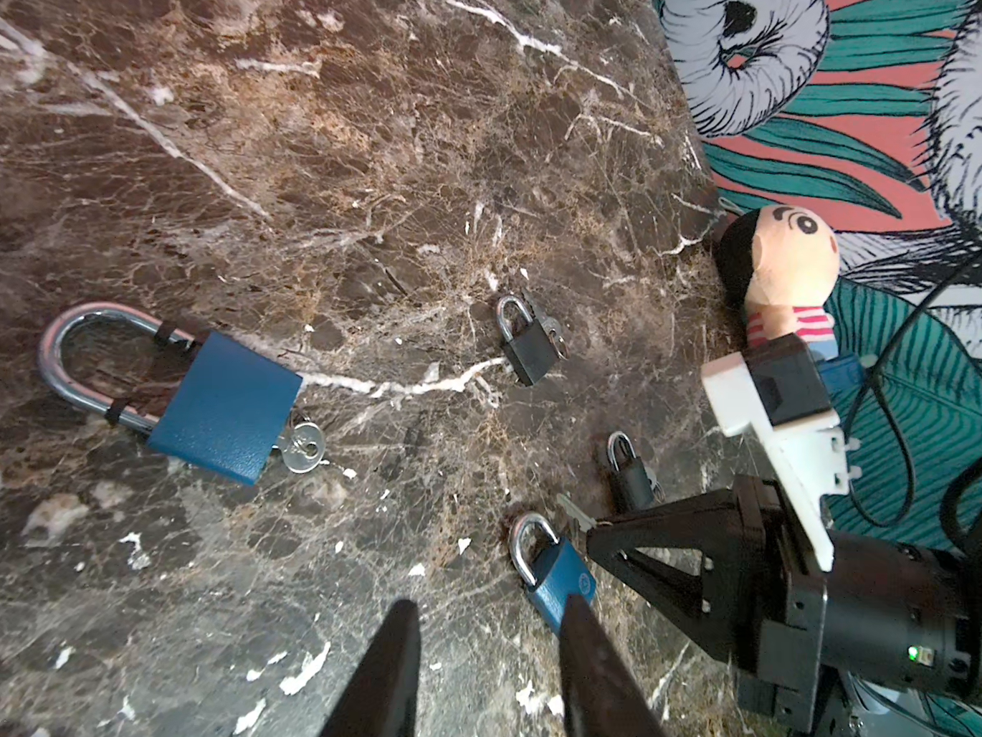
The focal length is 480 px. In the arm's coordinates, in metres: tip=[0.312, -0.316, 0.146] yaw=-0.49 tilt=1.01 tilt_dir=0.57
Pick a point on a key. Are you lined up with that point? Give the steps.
Key: pixel (577, 515)
Spot straight below the gripper: (273, 584)
Gap right in the image ≈ 0.176 m
Gap up in the image ≈ 0.028 m
Image right, in the arm's axes = (cos(yaw), sin(yaw)) = (cos(-0.49), sin(-0.49)) = (0.882, -0.471)
Image up, in the arm's axes = (-sin(yaw), cos(yaw)) = (0.471, 0.882)
Move = gap right * image right + gap up * image up = 0.176 * (0.882, -0.471) + 0.028 * (0.471, 0.882) = (0.168, -0.058) m
Goal = tip + move = (0.312, -0.316) + (0.168, -0.058) = (0.480, -0.374) m
Length of the move = sqrt(0.168^2 + (-0.058)^2) = 0.178 m
Lined up (within 0.02 m)? 0.178 >= 0.02, so no
